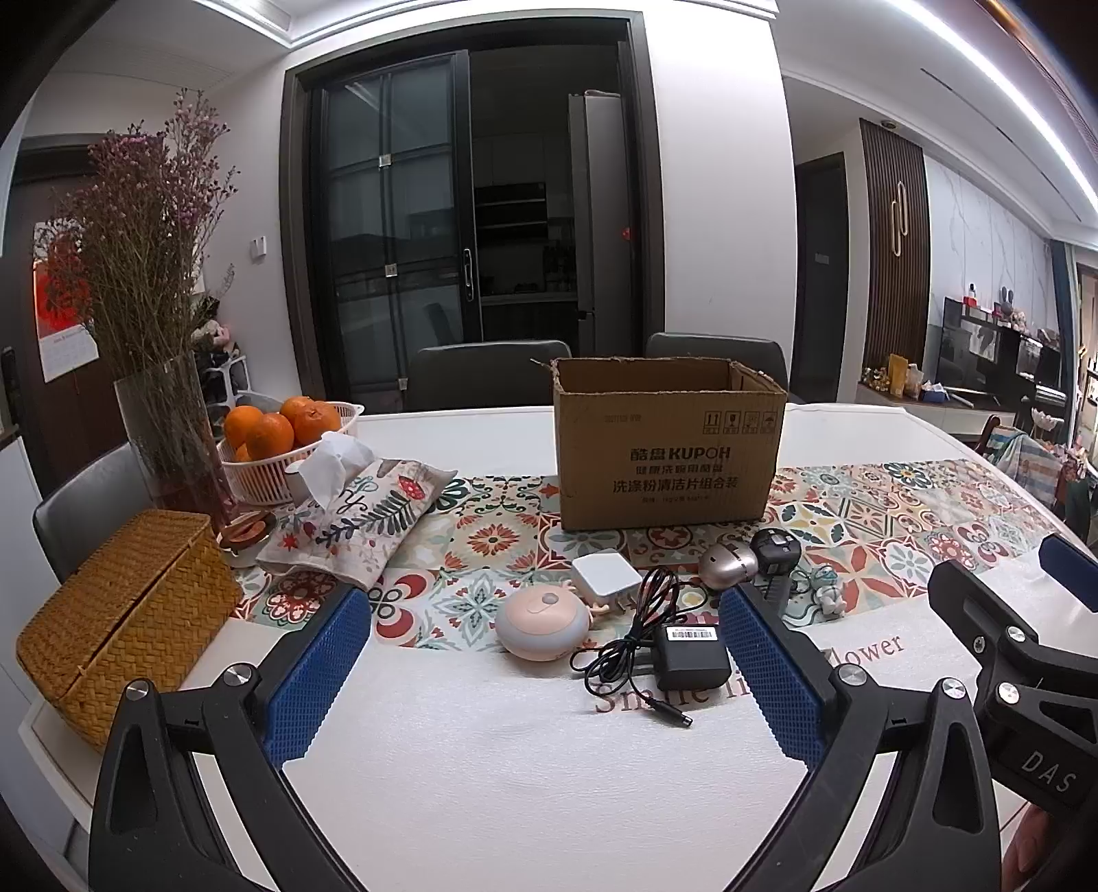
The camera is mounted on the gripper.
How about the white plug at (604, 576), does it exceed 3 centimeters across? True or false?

True

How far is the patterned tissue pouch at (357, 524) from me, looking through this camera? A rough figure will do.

36 centimeters

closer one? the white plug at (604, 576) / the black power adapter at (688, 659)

The black power adapter

